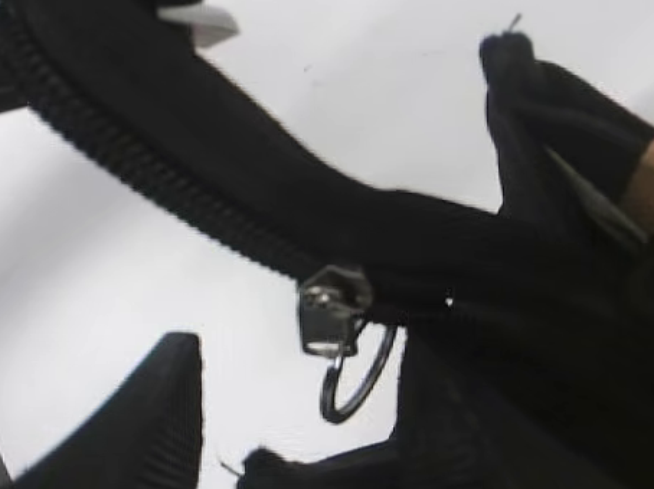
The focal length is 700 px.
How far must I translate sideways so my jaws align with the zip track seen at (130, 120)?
left: 0.022 m
